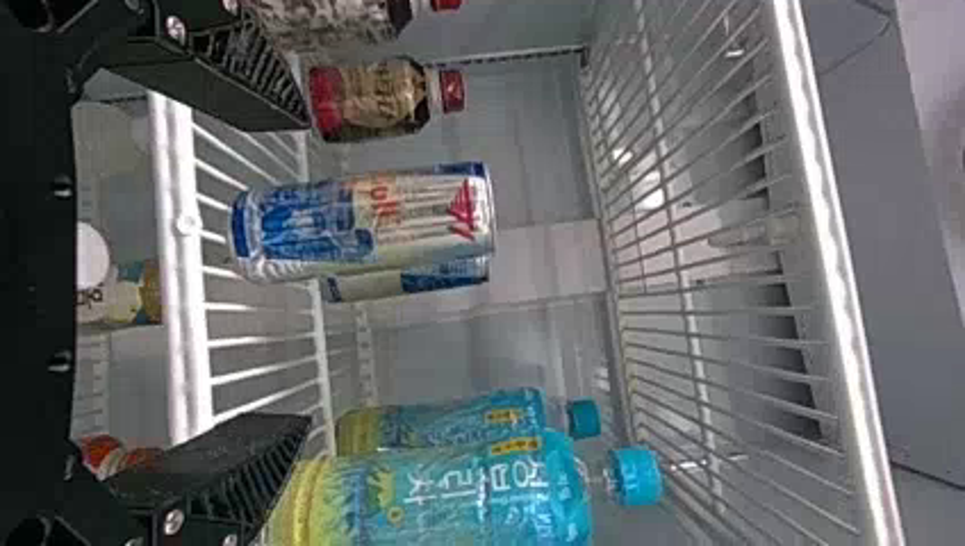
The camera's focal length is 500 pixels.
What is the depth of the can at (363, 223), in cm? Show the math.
Real size ~ 13.1 cm
Edges: (231, 239), (493, 208)
Size in pixels = sqrt((493 - 231)**2 + (239 - 208)**2) = 264 px
Distance from the camera = focal length * real size / size in pixels = 500 * 13.1 / 264 = 24.8 cm
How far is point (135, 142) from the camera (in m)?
0.41
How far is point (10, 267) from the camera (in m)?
0.07
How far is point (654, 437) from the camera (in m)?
0.51
